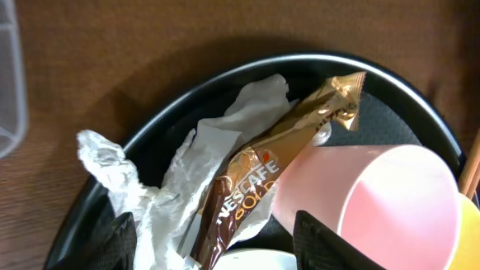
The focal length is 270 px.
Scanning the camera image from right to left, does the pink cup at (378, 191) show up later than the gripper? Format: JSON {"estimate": "no"}
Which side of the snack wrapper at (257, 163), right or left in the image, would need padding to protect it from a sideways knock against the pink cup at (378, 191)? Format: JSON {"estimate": "right"}
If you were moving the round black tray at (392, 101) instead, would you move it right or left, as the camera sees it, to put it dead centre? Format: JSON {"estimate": "left"}
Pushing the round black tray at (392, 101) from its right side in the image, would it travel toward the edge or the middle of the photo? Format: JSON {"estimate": "the middle"}
